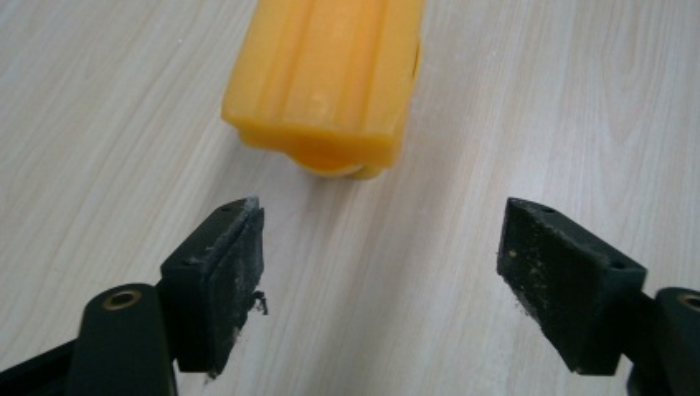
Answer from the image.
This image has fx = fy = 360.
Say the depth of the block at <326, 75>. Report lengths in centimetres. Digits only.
13.5

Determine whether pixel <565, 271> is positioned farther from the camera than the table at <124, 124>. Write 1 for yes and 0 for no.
0

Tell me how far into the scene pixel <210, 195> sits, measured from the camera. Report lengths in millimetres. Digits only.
218

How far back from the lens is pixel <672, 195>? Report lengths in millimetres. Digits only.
199

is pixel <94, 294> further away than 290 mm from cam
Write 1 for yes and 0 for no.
0

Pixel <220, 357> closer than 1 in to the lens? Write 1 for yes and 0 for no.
0

